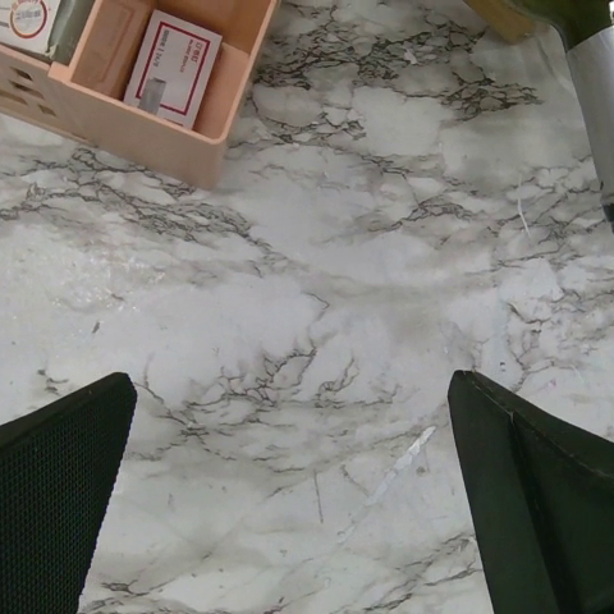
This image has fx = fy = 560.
what sideways move puts the gripper in line with the wine bottle at x=612, y=32 in metres? Round it. Positive means right.
Answer:
0.10
How deep is the wine bottle at x=612, y=32 relative to the fingertips, in the gripper's pointing direction in metres? Round it.
Answer:
0.10
